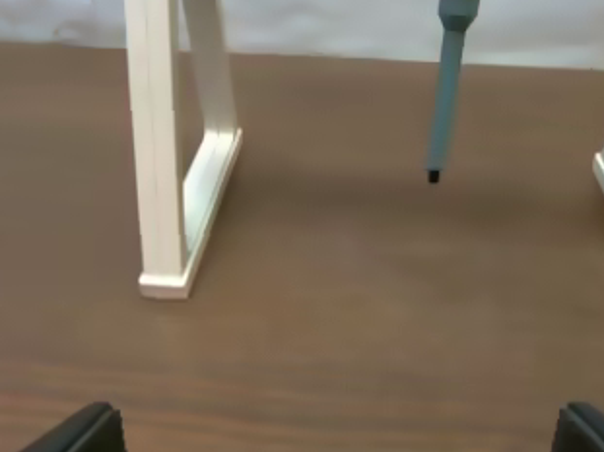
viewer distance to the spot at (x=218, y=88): 43.2 cm
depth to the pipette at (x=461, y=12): 25.3 cm
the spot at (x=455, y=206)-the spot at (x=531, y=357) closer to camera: the spot at (x=531, y=357)
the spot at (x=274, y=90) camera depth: 55.0 cm
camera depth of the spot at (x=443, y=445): 27.8 cm
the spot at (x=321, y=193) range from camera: 43.0 cm
